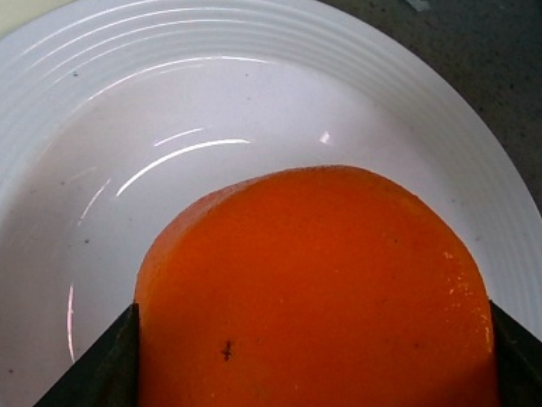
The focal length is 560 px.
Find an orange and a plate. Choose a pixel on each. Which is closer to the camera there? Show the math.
Orange: at (319, 396), depth ≈ 8.1 cm
Plate: at (145, 97), depth ≈ 18.3 cm
Compare the depths: 8.1 < 18.3
Closer to the camera: orange
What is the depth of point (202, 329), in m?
0.08
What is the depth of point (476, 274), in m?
0.09
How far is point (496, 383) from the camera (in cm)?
8.7
